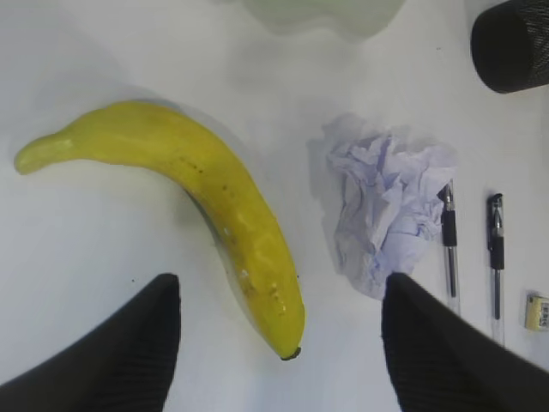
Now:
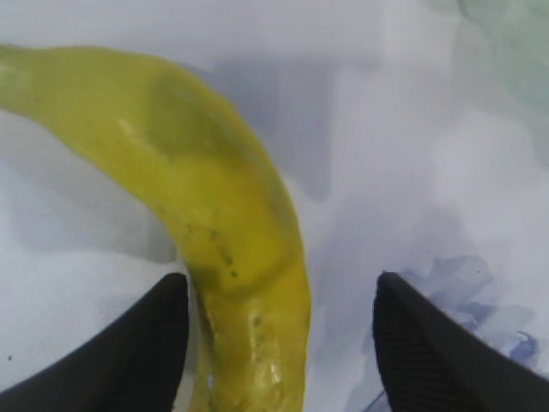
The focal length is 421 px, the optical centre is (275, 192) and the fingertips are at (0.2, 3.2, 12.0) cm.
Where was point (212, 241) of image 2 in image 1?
[182, 162]
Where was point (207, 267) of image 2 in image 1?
[188, 175]
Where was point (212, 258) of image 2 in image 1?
[187, 170]
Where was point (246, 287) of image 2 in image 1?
[209, 175]
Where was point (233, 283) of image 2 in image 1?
[203, 176]
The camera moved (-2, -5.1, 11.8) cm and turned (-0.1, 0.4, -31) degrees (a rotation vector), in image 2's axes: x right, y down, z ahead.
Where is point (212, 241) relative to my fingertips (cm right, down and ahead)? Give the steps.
In image 1: (182, 162)
Lens distortion: small
Corrected for the turn = (182, 162) rotated by (0.1, -0.4, 31) degrees = (208, 117)
Shift in y = 117 − 241 = -124 px
Pixels from centre = 117 − 192 = -75 px
Depth = (focal length × move down − pixels from centre × move ahead) / shift = (421 × (-5.1) − (-75) × 11.8) / (-124) = (-2147.1 − (-885)) / (-124) = -1262.1 / (-124) = 10.2 cm
Right of the camera = (x − centre x) × depth / focal length = (212 − 275) × 10.2 / 421 = -1.5 cm
Down from the camera = (y − centre y) × depth / focal length = (241 − 192) × 10.2 / 421 = 1.2 cm
From the fingertips = (right, down, depth) − fingertips = (-1.5, 1.2, 10.2) − (0.2, 3.2, 12.0) = (-1.7, -2.0, -1.8) cm
Between the fingers? no
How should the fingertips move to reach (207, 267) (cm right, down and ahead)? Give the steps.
In image 1: (188, 175)
Lens distortion: small
Corrected for the turn = (188, 175) rotated by (0.1, -0.4, 31) degrees = (206, 131)
Shift in y = 131 − 267 = -136 px
Pixels from centre = 131 − 192 = -61 px
Depth = (focal length × move down − pixels from centre × move ahead) / shift = (421 × (-5.1) − (-61) × 11.8) / (-136) = (-2147.1 − (-719.8)) / (-136) = -1427.3 / (-136) = 10.5 cm
Right of the camera = (x − centre x) × depth / focal length = (207 − 275) × 10.5 / 421 = -1.7 cm
Down from the camera = (y − centre y) × depth / focal length = (267 − 192) × 10.5 / 421 = 1.9 cm
From the fingertips = (right, down, depth) − fingertips = (-1.7, 1.9, 10.5) − (0.2, 3.2, 12.0) = (-1.9, -1.3, -1.5) cm
Between the fingers? maybe
